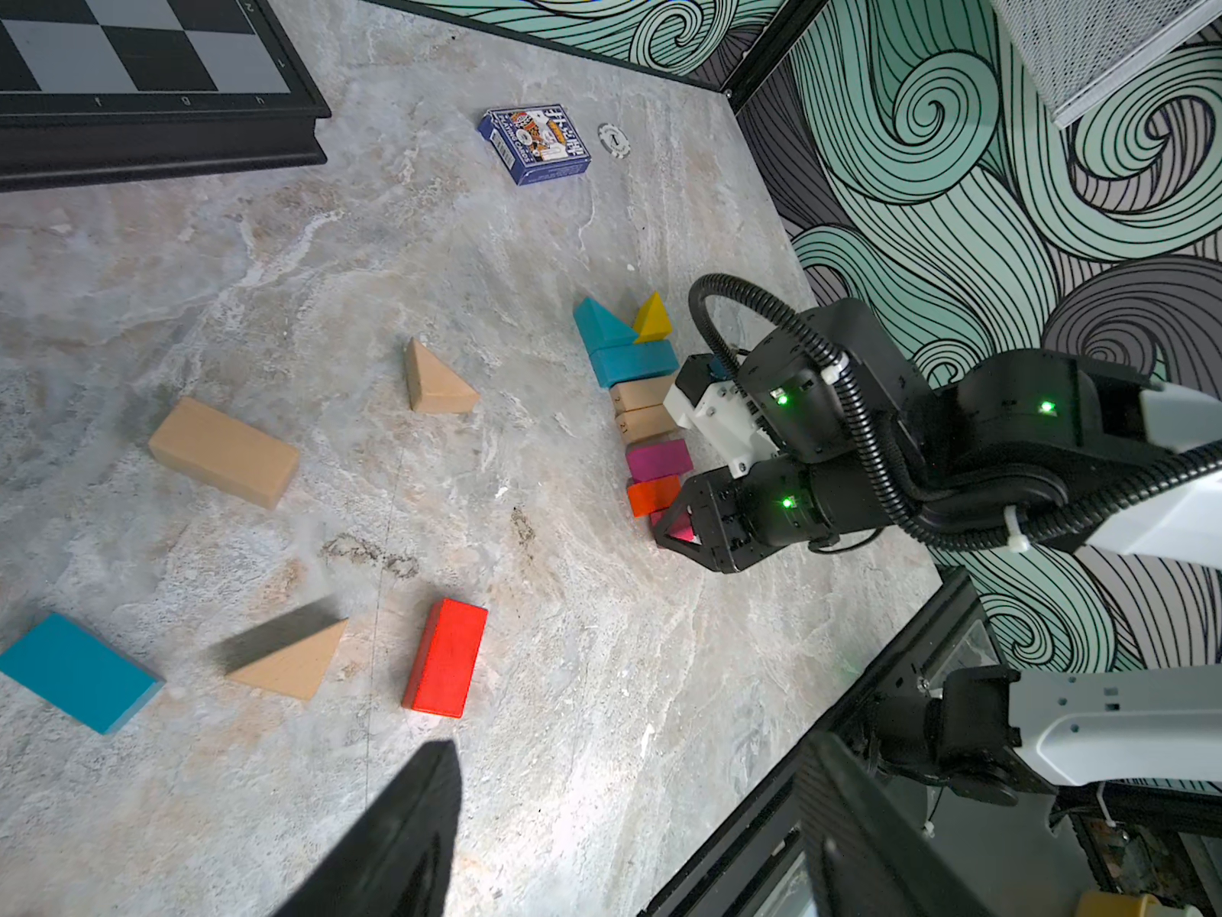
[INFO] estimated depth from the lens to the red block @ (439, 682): 11.4in
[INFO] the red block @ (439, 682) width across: 1.3in
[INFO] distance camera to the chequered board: 12.4in
